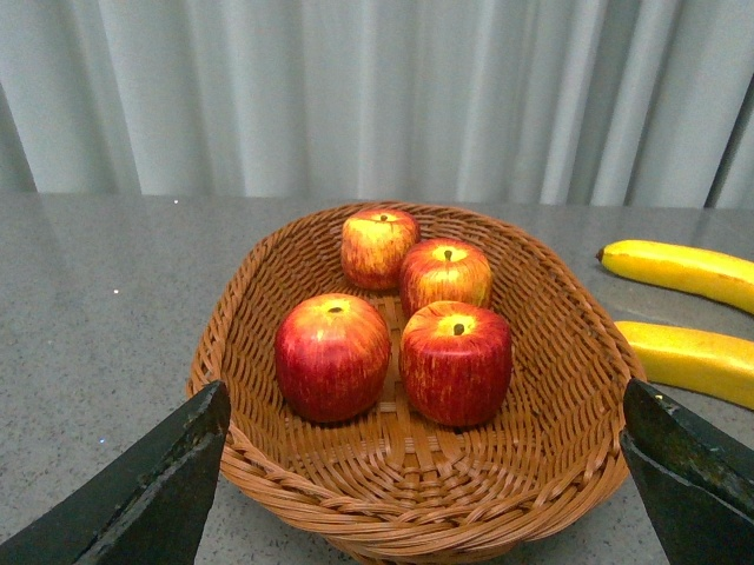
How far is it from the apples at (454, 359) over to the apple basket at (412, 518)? Somewhere around 95 mm.
